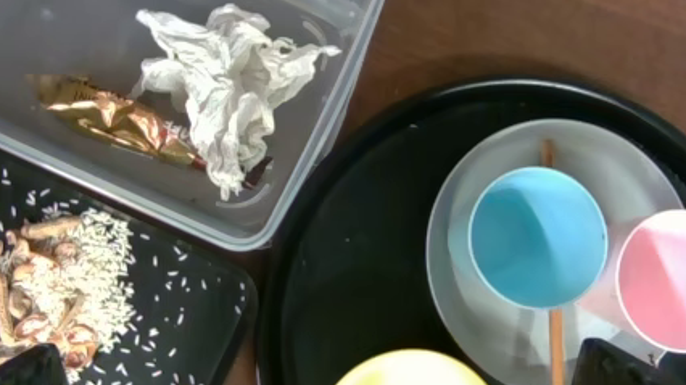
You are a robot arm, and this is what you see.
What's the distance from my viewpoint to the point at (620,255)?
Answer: 29.1 centimeters
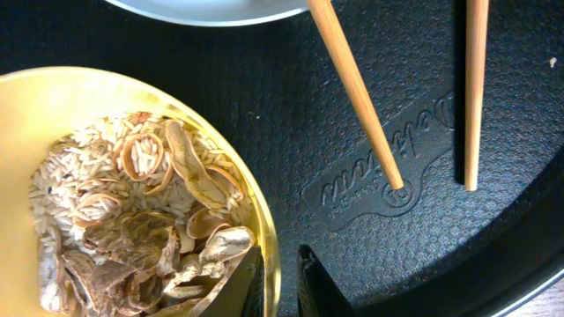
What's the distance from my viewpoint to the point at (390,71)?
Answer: 12.3 centimeters
